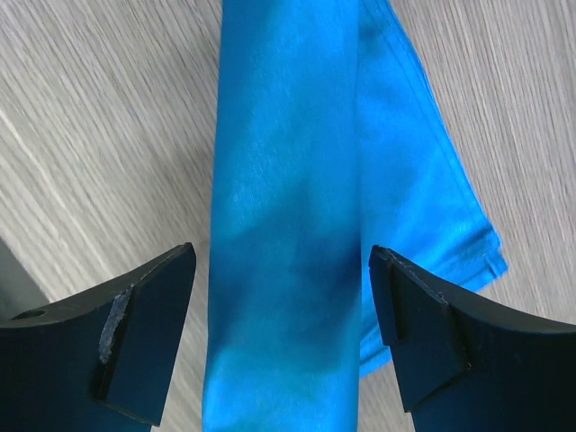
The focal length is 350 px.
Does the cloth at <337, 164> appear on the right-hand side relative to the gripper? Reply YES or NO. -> YES.
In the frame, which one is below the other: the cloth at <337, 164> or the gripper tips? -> The gripper tips.
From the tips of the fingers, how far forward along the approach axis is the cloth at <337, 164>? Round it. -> 2cm.
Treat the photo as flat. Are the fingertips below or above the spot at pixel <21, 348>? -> Above.
